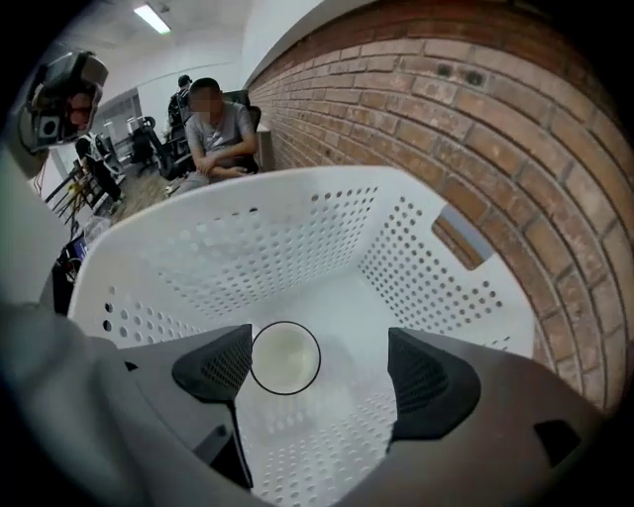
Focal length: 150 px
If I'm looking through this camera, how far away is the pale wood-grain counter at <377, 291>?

Not in view.

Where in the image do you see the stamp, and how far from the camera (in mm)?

No stamp visible.

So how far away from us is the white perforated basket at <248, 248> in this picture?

155 mm.

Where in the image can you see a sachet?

No sachet in this image.

